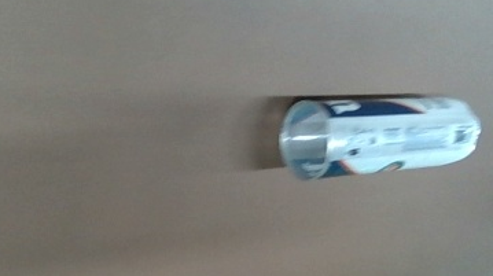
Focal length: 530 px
> To pick up the can at pixel (331, 138), how wide is it across (inches)? Just the number.
2.7
> What depth does the camera see the can at pixel (331, 138) at (inches)? Just the number.
18.7
